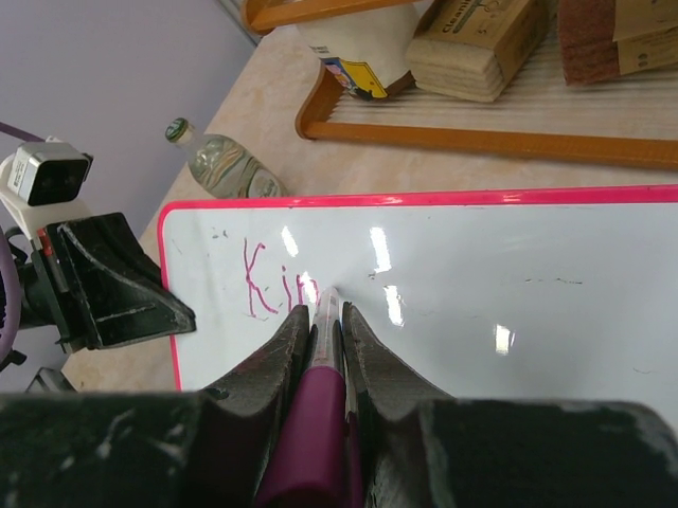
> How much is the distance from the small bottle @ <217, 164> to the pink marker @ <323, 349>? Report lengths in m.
0.379 meters
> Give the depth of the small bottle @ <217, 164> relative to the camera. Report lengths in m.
0.443 meters
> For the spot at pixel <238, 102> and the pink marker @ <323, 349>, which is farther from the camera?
The spot at pixel <238, 102>
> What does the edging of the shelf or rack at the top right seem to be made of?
It seems to be made of orange-brown wood.
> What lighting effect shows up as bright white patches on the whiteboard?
Glare from reflected lights
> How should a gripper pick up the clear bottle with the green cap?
Grip it gently but firmly around its body and keep it steady, as it may be breakable.
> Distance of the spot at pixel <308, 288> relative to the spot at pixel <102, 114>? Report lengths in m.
0.620 meters
